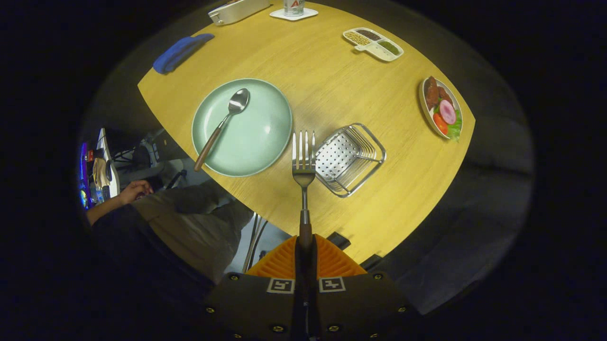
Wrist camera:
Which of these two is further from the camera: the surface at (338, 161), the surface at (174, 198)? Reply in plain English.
When the surface at (338, 161) and the surface at (174, 198) are compared by camera distance, the farther is the surface at (174, 198).
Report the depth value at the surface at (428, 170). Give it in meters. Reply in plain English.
Along the camera's viewing axis, the surface at (428, 170) is 0.298 metres out.
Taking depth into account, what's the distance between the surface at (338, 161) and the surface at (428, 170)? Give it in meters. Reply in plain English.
Measured in 3D, the distance from the surface at (338, 161) to the surface at (428, 170) is 0.242 metres.
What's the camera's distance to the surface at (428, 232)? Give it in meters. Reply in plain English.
The surface at (428, 232) has a depth from the camera of 0.381 metres.
